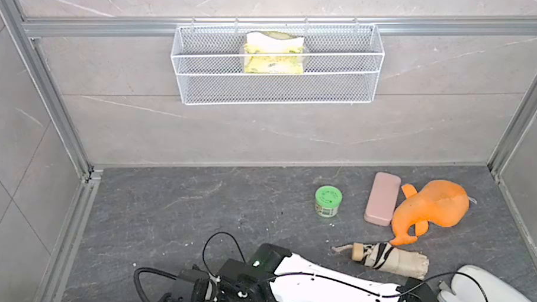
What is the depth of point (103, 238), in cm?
107.9
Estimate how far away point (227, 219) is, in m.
1.12
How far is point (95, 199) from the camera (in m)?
1.17
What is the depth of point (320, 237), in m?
1.08
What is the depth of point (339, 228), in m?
1.10
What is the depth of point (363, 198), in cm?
115.9
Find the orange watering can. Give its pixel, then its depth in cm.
(444, 202), 105.6 cm
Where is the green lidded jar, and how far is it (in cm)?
(328, 198), 110.2 cm
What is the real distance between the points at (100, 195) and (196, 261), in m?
0.35
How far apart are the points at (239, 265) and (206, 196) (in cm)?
46.5
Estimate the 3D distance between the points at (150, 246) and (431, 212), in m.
0.70
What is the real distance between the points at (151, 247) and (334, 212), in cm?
46.9
